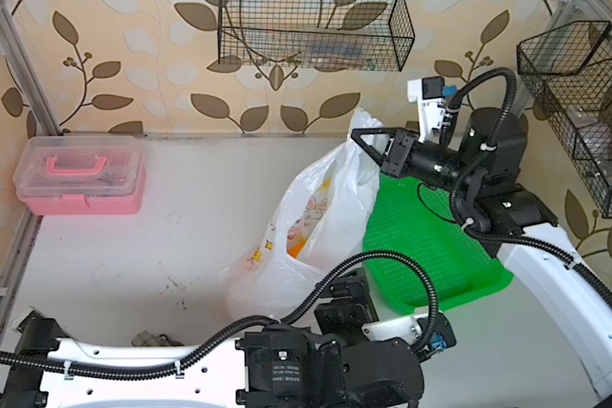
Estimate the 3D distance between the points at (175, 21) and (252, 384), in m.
0.819
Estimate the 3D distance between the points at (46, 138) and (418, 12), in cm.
97.4
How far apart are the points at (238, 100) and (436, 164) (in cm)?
65.3
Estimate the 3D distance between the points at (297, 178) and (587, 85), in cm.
62.3
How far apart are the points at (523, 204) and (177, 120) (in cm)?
87.3
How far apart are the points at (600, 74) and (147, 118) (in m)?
0.995
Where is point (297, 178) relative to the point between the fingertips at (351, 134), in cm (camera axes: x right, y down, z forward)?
-8.1, 6.9, 2.1
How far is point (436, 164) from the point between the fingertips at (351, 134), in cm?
13.9
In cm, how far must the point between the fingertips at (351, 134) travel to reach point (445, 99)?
14.1
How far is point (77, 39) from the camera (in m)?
1.056
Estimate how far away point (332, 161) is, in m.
0.728
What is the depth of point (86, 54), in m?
1.085
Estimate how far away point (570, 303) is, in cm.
46.9
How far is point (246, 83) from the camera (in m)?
1.143
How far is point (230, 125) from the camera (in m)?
1.250
